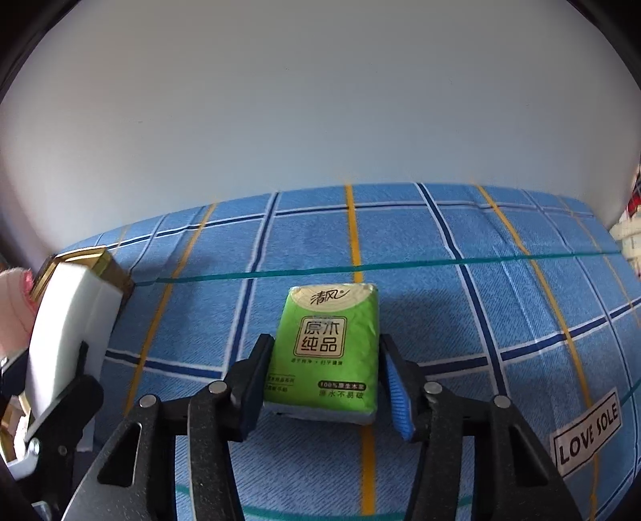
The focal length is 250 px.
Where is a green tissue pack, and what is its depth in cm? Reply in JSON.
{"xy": [323, 366], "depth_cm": 9.7}
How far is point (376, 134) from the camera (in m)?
0.25
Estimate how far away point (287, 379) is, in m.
0.10
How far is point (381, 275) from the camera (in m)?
0.16
